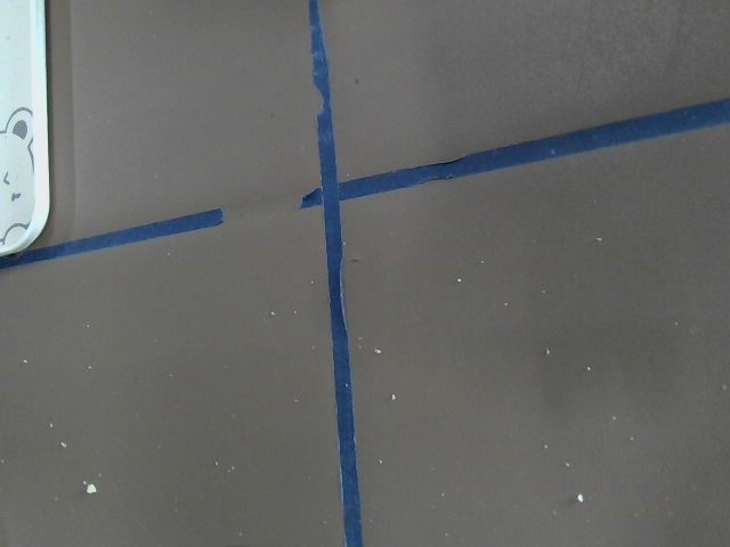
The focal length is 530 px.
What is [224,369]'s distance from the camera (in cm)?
30.6

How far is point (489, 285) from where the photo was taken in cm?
24.6

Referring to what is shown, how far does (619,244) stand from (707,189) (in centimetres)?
3.9

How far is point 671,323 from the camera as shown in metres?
0.215

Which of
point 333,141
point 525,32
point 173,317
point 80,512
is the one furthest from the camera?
point 80,512

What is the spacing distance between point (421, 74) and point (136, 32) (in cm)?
21.1

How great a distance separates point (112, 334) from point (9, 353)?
10.8 centimetres

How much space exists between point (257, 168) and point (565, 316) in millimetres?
185

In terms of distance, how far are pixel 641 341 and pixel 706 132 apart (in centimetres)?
8.9

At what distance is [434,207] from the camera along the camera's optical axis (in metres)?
0.259

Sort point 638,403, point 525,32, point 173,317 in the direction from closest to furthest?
point 638,403 → point 525,32 → point 173,317

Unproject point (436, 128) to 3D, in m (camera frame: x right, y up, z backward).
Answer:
(0.035, 0.071, -0.261)

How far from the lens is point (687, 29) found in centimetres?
21.9

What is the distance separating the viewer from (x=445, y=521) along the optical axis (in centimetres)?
24.8

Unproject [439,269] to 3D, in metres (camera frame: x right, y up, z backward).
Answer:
(0.036, 0.001, -0.256)

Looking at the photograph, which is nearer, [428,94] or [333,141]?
[428,94]

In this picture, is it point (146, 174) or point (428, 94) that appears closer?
point (428, 94)

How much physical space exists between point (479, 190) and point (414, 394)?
0.103 meters

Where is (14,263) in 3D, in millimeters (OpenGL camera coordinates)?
(-262, 6, -391)

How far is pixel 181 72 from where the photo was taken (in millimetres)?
334

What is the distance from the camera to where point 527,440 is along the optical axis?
23.5 cm

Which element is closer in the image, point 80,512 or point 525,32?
point 525,32

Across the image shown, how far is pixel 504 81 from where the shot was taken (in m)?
0.249
